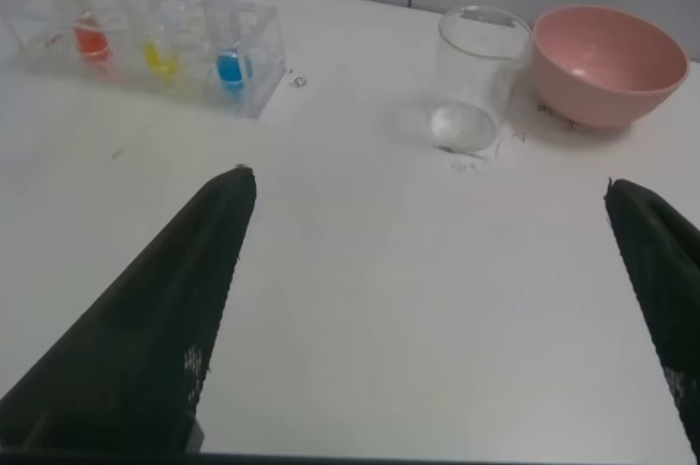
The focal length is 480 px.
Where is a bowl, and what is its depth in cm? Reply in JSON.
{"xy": [609, 63], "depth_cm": 50.7}
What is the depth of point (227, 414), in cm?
29.3
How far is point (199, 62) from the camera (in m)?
0.46
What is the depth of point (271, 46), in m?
0.49
